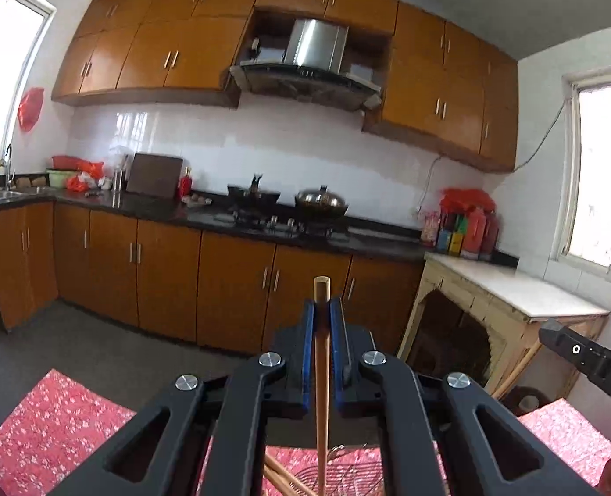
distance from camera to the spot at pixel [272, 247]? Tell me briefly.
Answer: Close to 1.30 m.
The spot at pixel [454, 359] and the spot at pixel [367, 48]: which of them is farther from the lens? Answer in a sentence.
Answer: I'd go with the spot at pixel [367, 48].
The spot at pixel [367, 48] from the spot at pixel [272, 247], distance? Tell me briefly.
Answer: Best guess: 1.53 m.
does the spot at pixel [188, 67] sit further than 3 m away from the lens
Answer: No.
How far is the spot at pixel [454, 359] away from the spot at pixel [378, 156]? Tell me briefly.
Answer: About 1.39 m.
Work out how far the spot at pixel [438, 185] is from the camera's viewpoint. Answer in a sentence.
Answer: The camera is 1.85 m from the spot at pixel [438, 185].
